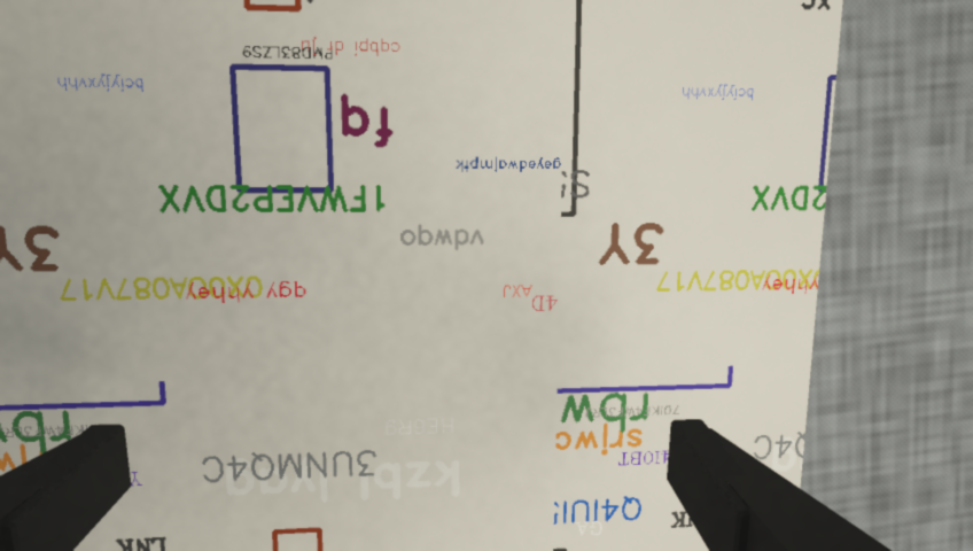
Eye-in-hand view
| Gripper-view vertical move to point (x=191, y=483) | down |
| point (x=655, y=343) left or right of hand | right |
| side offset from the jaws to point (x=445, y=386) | right 0.7 centimeters |
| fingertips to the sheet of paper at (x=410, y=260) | 4.5 centimeters |
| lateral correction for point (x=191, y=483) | left |
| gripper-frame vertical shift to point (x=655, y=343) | up 0.8 centimeters |
